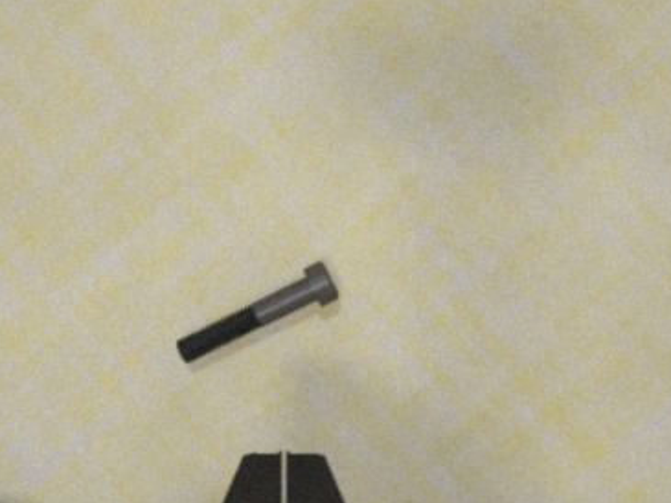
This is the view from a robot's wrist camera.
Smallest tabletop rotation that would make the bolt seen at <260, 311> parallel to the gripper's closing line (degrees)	27 deg
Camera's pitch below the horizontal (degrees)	88 deg
